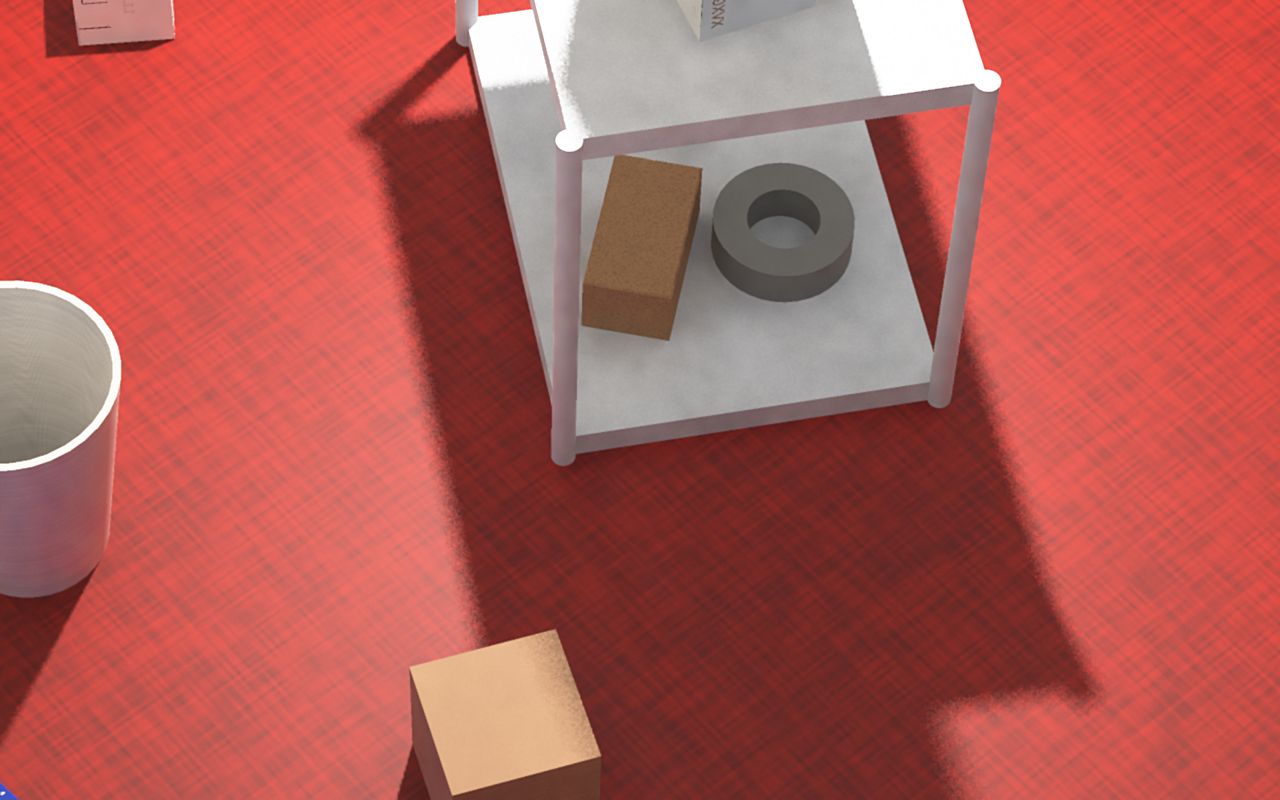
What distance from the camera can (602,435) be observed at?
1719 mm

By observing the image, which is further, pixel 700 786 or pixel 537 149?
pixel 537 149

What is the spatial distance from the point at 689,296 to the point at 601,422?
0.076 m

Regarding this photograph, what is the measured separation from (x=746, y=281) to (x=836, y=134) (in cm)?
9.8

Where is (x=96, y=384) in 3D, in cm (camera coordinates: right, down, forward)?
(-21.9, -0.6, 164.5)

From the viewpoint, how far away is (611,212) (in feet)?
5.718

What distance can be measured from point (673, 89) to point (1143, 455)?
29.9 centimetres

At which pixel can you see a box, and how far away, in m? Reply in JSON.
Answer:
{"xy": [641, 247], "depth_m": 1.733}

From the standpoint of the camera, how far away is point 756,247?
1.751 metres

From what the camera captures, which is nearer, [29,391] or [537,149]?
[29,391]

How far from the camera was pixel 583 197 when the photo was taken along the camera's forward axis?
178.8 centimetres

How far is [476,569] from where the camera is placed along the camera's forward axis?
1693 mm

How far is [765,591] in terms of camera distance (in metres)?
1.690

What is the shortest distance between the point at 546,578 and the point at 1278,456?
318mm

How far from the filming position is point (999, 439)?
5.698 feet

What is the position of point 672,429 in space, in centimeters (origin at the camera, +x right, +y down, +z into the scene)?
(1.4, 1.2, 172.6)

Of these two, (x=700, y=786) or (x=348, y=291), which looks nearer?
(x=700, y=786)

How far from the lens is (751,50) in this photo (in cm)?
157.6
